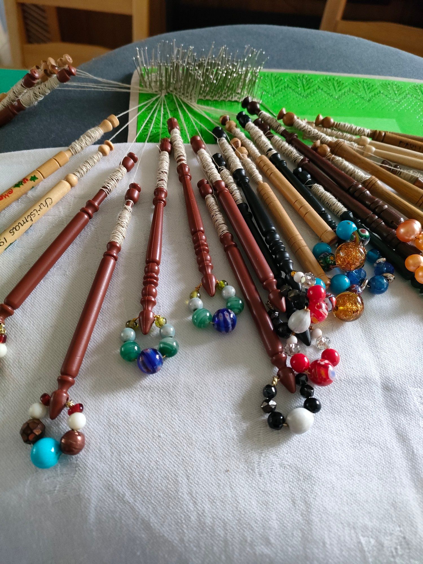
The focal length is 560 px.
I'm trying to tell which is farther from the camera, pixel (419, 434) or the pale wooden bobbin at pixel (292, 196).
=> the pale wooden bobbin at pixel (292, 196)
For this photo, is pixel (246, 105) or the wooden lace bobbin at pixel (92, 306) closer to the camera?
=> the wooden lace bobbin at pixel (92, 306)
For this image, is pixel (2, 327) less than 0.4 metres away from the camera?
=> yes
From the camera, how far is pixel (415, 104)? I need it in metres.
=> 0.308 metres
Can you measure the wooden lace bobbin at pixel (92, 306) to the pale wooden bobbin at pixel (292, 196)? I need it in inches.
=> 4.1 inches
